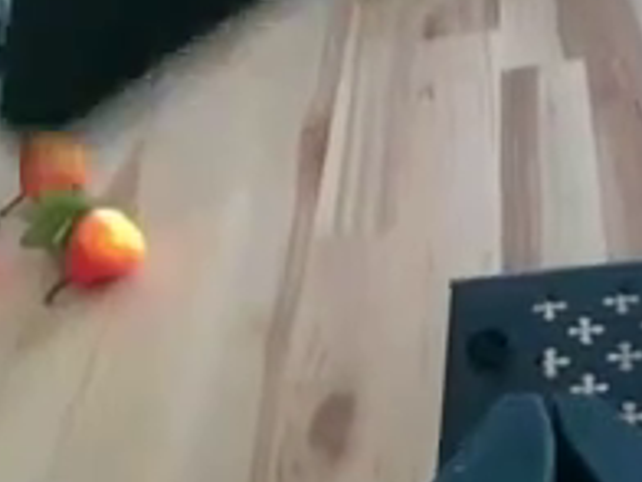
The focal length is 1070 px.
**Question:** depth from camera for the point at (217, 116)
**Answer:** Close to 0.583m.

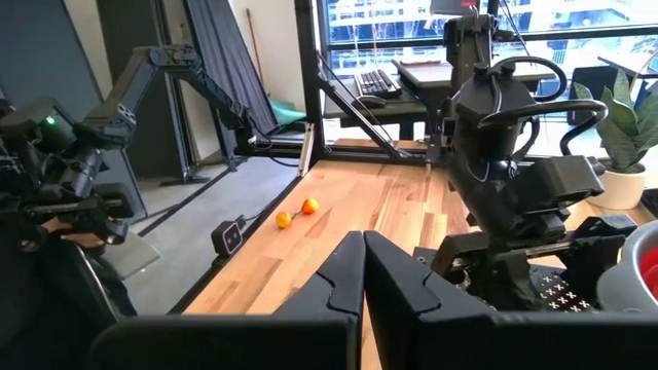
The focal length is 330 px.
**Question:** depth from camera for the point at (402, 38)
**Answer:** Close to 3.519m.

